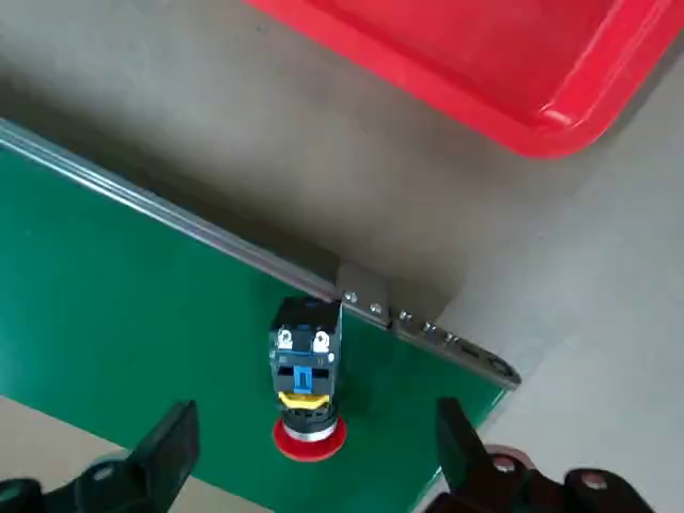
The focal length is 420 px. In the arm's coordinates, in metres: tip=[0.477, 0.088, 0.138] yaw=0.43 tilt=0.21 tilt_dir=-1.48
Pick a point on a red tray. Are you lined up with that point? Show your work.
Red tray: at (538, 74)
Spot straight below the gripper: (329, 358)
Error right in the image: about 0.111 m
Error up in the image: about 0.126 m
Image right, in the arm's axes = (cos(yaw), sin(yaw)) = (cos(0.43), sin(0.43)) = (0.909, 0.417)
Image up, in the arm's axes = (-sin(yaw), cos(yaw)) = (-0.417, 0.909)
Move = error right * image right + error up * image up = 0.111 * (0.909, 0.417) + 0.126 * (-0.417, 0.909) = (0.048, 0.161) m
Target = tip + move = (0.477, 0.088) + (0.048, 0.161) = (0.525, 0.249) m
Length of the move = sqrt(0.048^2 + 0.161^2) = 0.168 m
Lined up (within 0.02 m)? 0.168 >= 0.02, so no
